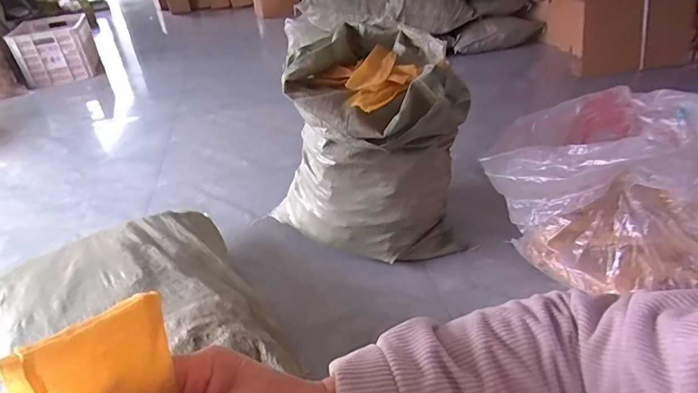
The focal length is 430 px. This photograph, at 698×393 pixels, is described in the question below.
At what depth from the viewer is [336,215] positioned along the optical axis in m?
1.090

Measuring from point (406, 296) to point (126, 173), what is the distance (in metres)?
1.295

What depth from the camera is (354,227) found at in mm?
1086

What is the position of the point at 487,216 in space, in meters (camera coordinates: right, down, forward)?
(0.440, 0.064, 1.356)

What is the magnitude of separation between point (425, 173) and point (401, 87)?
0.241 metres

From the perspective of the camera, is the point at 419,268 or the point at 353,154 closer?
the point at 353,154

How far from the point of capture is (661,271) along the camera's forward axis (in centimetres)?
85.4

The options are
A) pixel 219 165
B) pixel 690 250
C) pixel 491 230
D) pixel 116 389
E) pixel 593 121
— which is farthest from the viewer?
pixel 219 165

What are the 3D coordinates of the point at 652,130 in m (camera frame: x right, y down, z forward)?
(0.642, -0.139, 0.904)

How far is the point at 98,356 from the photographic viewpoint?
0.201m

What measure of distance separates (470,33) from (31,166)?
2354mm

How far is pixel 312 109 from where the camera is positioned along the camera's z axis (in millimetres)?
897

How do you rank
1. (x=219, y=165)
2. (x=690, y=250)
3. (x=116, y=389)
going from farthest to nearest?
(x=219, y=165) > (x=690, y=250) > (x=116, y=389)

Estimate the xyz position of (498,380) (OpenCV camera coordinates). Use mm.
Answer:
(97, 120, 278)

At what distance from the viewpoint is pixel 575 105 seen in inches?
36.64

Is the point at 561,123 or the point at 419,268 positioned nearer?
the point at 561,123

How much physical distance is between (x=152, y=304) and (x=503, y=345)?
0.227m

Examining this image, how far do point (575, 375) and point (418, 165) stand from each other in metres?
0.788

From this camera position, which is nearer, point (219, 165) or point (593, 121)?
point (593, 121)

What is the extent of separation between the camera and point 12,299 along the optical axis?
32.53 inches

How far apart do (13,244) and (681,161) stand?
1.757m

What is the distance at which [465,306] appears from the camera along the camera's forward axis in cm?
104.1

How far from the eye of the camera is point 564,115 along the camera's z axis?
95.8cm
